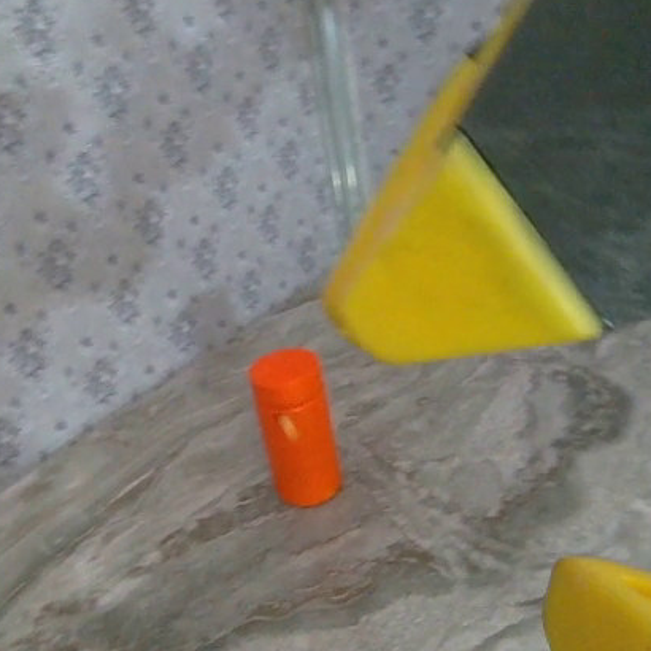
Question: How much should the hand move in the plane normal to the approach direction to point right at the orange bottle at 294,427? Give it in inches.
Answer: Go 1 inch to the right and 6 inches down.

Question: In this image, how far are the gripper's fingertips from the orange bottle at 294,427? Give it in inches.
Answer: The orange bottle at 294,427 is 13 inches away.

